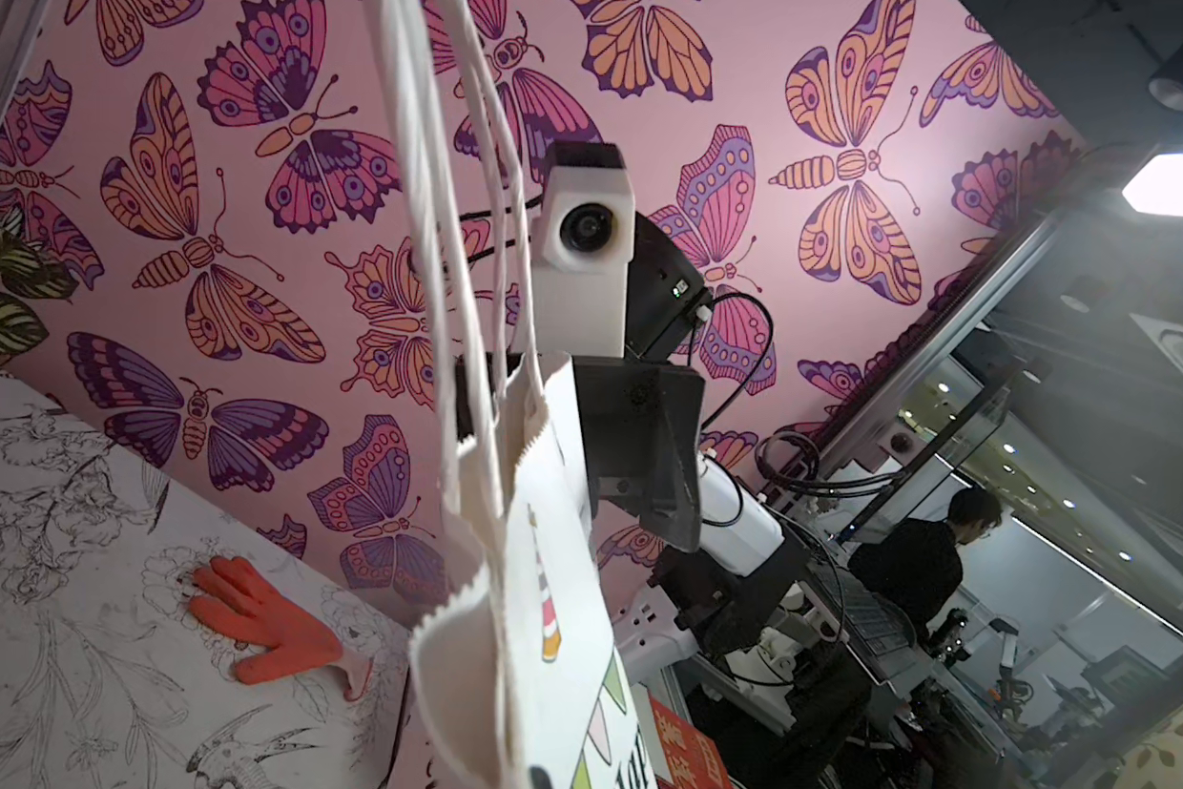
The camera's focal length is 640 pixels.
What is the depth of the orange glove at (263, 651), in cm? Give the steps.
True size ≈ 10.0 cm
Edges: (240, 681), (300, 606)
Apparent size = √((300 − 240)² + (681 − 606)²) = 96 px
Depth = focal length × true size / apparent size = 640 × 10.0 / 96 = 66.7 cm
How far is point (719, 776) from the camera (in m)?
0.998
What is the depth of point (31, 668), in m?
0.519
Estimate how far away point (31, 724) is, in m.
0.487
